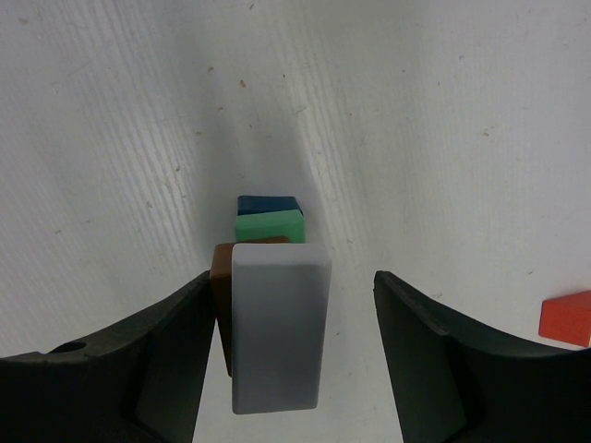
Does the green block seen at 253,226 fail to be farther from the camera than the red block seen at 565,322? -> yes
In a nearest-first ordering of the green block seen at 253,226 and the red block seen at 565,322 by distance from the camera, would placing the red block seen at 565,322 second be correct or wrong? -> correct
If the red block seen at 565,322 were in the middle of the frame, which direction, right or left, would the camera turn to put the green block seen at 253,226 there instead? -> left
Would choosing the red block seen at 565,322 be an error if the request was for whichever of the red block seen at 565,322 and the green block seen at 253,226 is further right in the image? -> no
